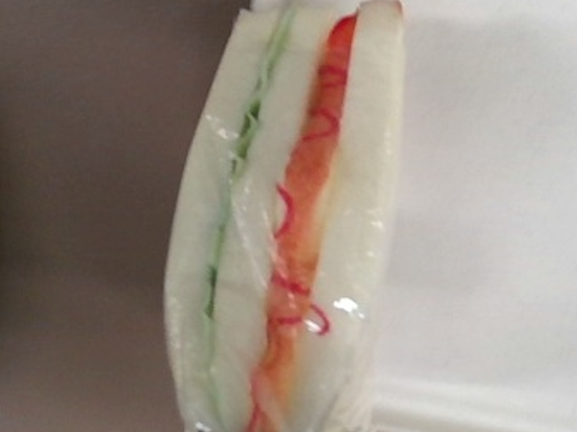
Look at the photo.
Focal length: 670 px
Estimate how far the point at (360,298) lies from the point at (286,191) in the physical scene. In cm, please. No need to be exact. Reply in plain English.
The point at (286,191) and the point at (360,298) are 3 cm apart.

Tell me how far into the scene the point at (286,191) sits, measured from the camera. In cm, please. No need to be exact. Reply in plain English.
Relative to the camera, the point at (286,191) sits at a depth of 15 cm.

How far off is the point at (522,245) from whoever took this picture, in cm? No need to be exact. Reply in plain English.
The point at (522,245) sits 26 cm from the camera.

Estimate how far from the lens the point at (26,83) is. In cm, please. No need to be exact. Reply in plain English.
In this image, the depth of the point at (26,83) is roughly 28 cm.

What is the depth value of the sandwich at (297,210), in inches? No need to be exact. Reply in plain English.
The sandwich at (297,210) is at a depth of 6 in.

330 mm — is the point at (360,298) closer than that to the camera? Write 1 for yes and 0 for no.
1

